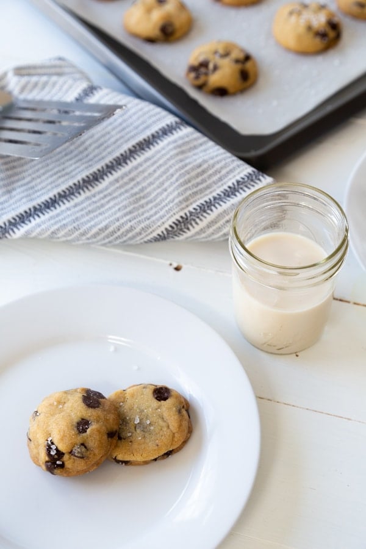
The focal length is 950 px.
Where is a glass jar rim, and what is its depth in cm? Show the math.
Location: (283, 188)
Opposite edges: (233, 216), (347, 236)
Size in the image = sqrt((347 - 233)^2 + (236 - 216)^2) = 116 px
Physical size ≈ 6.8 cm
Depth = focal length * physical size / size in the image = 950 * 6.8 / 116 = 55.7 cm
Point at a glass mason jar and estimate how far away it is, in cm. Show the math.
Location: (286, 265)
Opposite edges: (275, 352), (294, 183)
Size in the image = sqrt((294 - 275)^2 + (352 - 183)^2) = 170 px
Physical size ≈ 10.8 cm
Depth = focal length * physical size / size in the image = 950 * 10.8 / 170 = 60.4 cm
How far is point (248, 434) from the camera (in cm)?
55.8
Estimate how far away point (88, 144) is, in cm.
71.9
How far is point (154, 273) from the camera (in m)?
0.669
